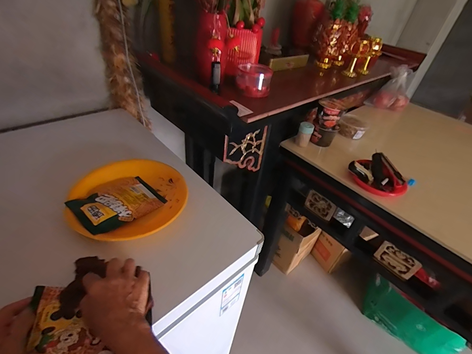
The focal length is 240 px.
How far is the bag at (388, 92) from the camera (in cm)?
120.4
